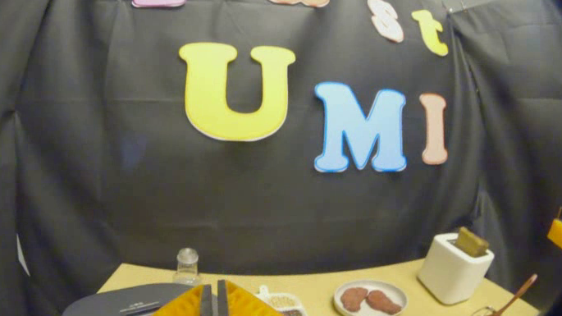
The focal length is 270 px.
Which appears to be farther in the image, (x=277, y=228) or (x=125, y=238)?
(x=277, y=228)

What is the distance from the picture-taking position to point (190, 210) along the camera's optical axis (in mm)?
709

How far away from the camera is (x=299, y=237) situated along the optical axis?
2.715 feet

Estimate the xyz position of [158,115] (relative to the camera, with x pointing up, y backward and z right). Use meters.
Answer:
(0.139, -0.671, -0.340)

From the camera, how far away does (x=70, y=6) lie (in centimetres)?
53.5

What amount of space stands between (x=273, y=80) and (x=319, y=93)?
157mm

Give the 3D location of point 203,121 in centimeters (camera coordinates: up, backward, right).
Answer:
(11.7, -71.2, -21.6)

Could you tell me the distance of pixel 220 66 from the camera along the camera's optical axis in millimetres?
730

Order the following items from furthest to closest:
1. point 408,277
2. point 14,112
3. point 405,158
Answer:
point 405,158 > point 408,277 > point 14,112

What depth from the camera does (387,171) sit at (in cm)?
92.0

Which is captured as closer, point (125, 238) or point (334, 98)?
point (125, 238)

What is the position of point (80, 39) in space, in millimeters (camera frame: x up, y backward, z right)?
(441, -569, -602)

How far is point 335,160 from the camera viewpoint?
2.788 ft

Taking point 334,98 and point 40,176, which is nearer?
point 40,176

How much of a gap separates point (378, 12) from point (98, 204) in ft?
4.195

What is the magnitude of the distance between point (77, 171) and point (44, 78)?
360mm

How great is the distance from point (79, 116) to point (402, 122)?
3.580ft

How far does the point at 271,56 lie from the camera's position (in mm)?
778

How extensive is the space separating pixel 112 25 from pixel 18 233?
83.3 centimetres

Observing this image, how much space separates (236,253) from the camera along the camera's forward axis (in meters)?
0.762

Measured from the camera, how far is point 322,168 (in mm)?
837

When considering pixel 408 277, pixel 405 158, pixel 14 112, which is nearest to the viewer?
pixel 14 112

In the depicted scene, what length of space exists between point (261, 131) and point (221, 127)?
0.117m
